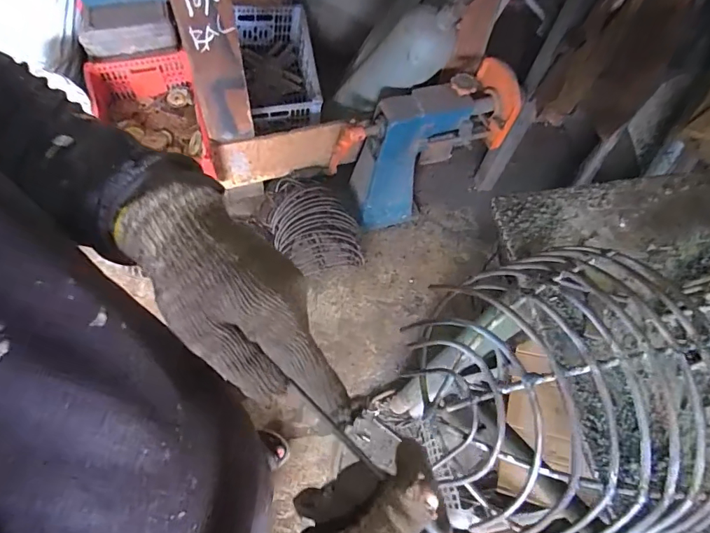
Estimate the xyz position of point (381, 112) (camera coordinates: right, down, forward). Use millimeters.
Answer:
(65, -392, 1203)

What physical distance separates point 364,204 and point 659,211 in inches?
38.95

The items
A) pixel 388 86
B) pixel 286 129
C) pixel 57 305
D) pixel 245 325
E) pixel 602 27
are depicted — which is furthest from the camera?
pixel 286 129

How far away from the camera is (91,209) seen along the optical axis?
0.885 ft

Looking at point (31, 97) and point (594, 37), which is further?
point (594, 37)

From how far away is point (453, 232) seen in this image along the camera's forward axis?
154.1cm

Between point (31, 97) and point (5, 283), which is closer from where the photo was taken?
point (5, 283)

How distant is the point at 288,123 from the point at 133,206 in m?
1.181

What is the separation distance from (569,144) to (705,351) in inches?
63.47

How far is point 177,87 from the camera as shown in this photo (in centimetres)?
144.4

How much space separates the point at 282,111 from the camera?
1.368 meters

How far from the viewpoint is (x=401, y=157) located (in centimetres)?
132.8

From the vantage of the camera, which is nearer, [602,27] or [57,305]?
[57,305]

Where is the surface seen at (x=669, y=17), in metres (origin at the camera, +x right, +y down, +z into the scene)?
(0.571, -0.455, 0.898)

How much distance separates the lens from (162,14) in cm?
136.1

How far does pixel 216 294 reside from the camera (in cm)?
26.3

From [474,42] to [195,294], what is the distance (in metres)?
1.201

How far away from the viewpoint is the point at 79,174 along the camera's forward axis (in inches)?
11.14

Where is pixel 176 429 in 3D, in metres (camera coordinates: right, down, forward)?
(-0.101, 0.091, 0.252)

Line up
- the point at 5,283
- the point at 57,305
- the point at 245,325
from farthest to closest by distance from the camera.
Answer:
the point at 245,325 → the point at 57,305 → the point at 5,283

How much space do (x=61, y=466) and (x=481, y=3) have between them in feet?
3.986

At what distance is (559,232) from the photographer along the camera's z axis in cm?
48.0

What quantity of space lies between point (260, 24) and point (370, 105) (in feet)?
1.739
